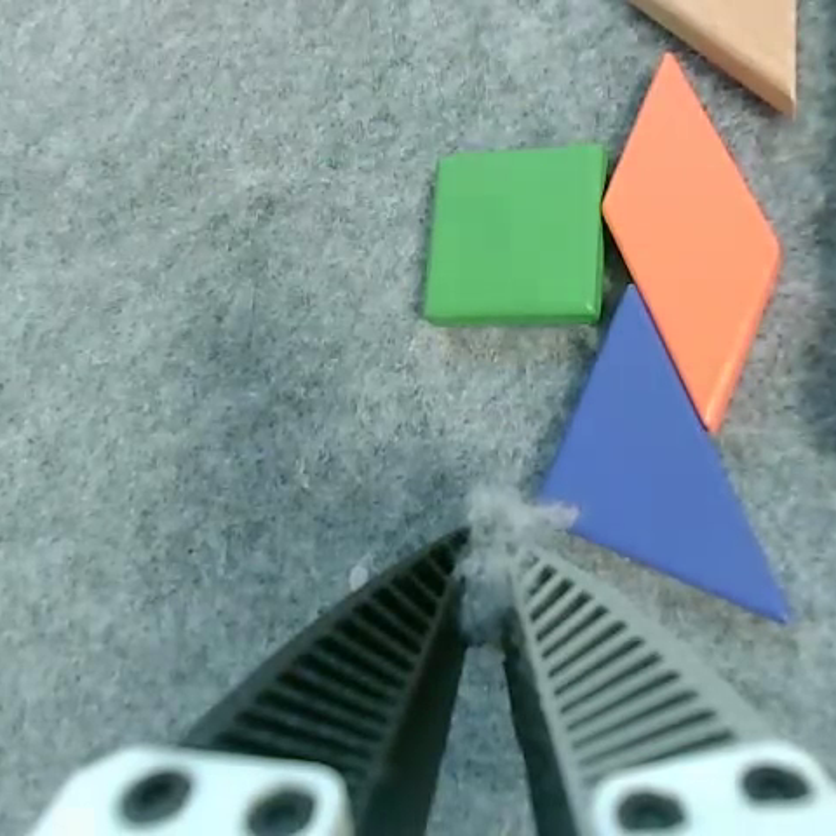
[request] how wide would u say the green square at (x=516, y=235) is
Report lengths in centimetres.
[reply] around 3.7cm
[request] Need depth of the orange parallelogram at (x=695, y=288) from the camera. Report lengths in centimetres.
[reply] around 14.2cm
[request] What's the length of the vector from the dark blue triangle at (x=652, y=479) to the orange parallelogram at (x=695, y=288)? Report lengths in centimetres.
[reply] around 3.6cm
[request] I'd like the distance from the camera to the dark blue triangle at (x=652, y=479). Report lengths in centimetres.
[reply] around 13.8cm
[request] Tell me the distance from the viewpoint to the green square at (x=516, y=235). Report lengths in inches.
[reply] around 6.2in
